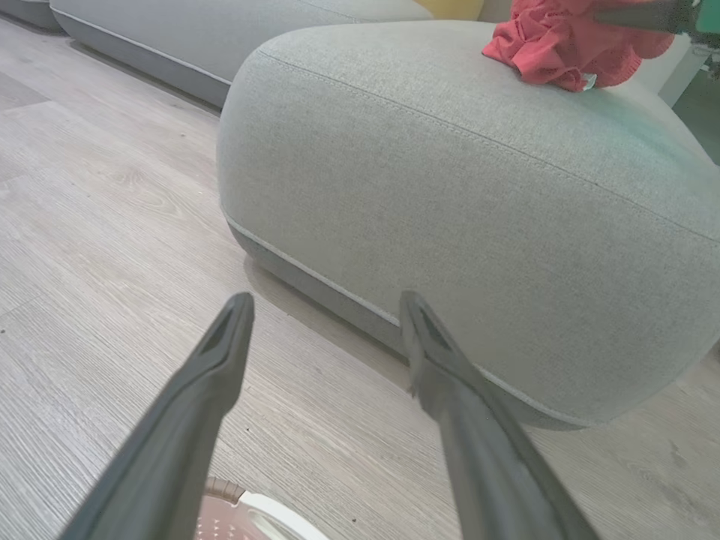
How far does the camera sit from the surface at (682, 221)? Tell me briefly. I'd estimate 30.4 centimetres.
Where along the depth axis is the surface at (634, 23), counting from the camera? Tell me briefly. It's 32.0 centimetres away.
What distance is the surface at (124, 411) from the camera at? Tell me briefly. Looks like 40.8 centimetres.
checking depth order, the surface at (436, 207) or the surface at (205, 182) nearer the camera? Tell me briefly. I'd say the surface at (436, 207).
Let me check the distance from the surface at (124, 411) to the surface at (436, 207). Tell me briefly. That's roughly 41.6 centimetres.
